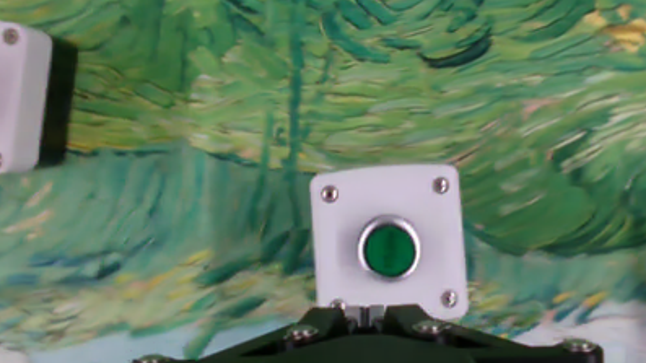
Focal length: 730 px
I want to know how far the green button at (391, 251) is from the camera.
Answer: About 33.3cm.
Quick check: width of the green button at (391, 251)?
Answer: About 2.4cm.
